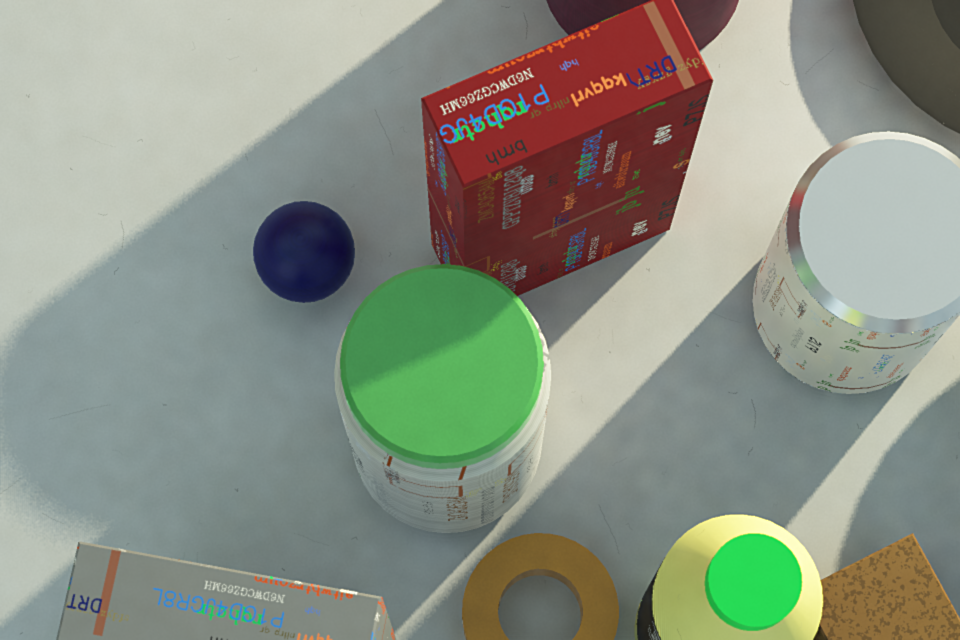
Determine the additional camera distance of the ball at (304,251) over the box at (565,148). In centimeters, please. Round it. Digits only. 13
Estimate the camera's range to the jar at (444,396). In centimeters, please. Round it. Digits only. 76
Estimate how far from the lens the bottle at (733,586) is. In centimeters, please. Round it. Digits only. 73
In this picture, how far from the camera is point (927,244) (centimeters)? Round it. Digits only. 80
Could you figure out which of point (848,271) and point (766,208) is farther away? point (766,208)
